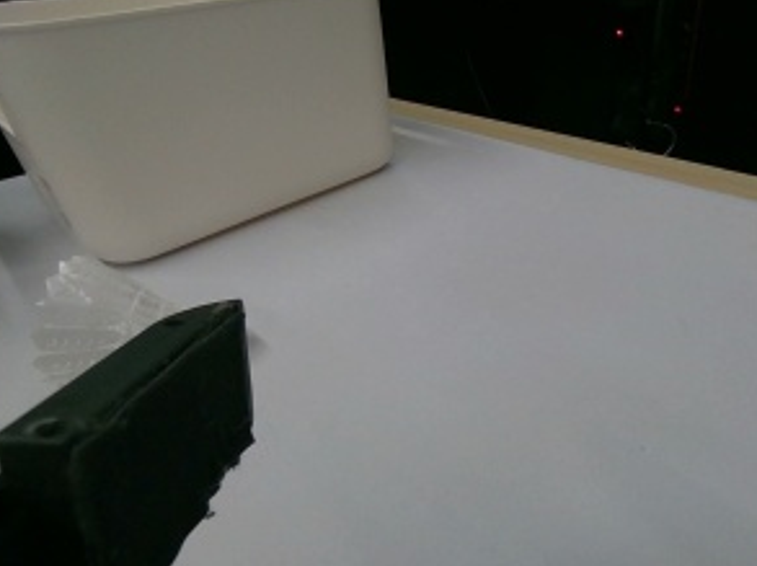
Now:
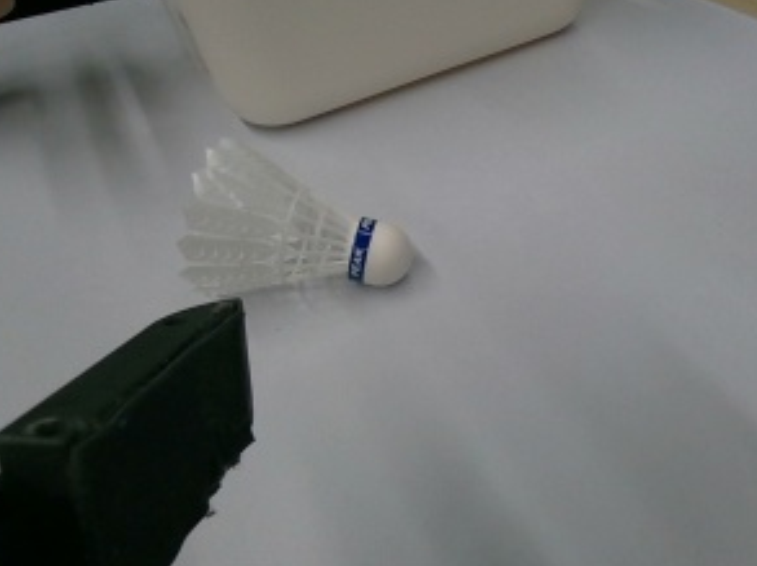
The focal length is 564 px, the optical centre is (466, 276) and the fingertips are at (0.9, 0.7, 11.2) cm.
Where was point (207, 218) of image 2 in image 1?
[59, 313]
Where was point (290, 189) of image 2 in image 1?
[134, 288]
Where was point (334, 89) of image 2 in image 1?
[182, 225]
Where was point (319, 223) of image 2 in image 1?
[160, 311]
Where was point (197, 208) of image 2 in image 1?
[50, 305]
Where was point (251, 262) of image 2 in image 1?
[100, 347]
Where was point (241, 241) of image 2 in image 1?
[90, 330]
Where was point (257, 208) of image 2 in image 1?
[104, 302]
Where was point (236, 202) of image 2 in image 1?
[85, 299]
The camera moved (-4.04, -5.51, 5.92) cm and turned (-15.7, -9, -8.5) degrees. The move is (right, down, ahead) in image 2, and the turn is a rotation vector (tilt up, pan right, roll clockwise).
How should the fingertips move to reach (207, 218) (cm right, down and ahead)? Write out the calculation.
In image 1: (59, 313)
Lens distortion: small
Corrected for the turn = (59, 313) rotated by (15.7, 9, 8.5) degrees = (181, 109)
Disparity in y = 109 - 218 = -109 px
Pixels from centre = 109 - 276 = -167 px
Depth = (focal length * move down - pixels from centre * move ahead) / disparity = (564 * (-5.51) - (-167) * 5.92) / (-109) = (-3107.64 - (-988.64)) / (-109) = -2119 / (-109) = 19.4 cm
Right of the camera = (x - centre x) * depth / focal length = (207 - 466) * 19.4 / 564 = -8.9 cm
Down from the camera = (y - centre y) * depth / focal length = (218 - 276) * 19.4 / 564 = -2.0 cm
From the fingertips = (right, down, depth) - fingertips = (-8.9, -2.0, 19.4) - (0.9, 0.7, 11.2) = (-9.8, -2.7, 8.2) cm
Between the fingers? no
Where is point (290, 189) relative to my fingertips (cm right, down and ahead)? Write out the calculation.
In image 1: (134, 288)
Lens distortion: small
Corrected for the turn = (134, 288) rotated by (15.7, 9, 8.5) degrees = (246, 94)
Disparity in y = 94 - 189 = -95 px
Pixels from centre = 94 - 276 = -182 px
Depth = (focal length * move down - pixels from centre * move ahead) / disparity = (564 * (-5.51) - (-182) * 5.92) / (-95) = (-3107.64 - (-1077.44)) / (-95) = -2030.2 / (-95) = 21.4 cm
Right of the camera = (x - centre x) * depth / focal length = (290 - 466) * 21.4 / 564 = -6.7 cm
Down from the camera = (y - centre y) * depth / focal length = (189 - 276) * 21.4 / 564 = -3.3 cm
From the fingertips = (right, down, depth) - fingertips = (-6.7, -3.3, 21.4) - (0.9, 0.7, 11.2) = (-7.6, -4.0, 10.2) cm
Between the fingers? no
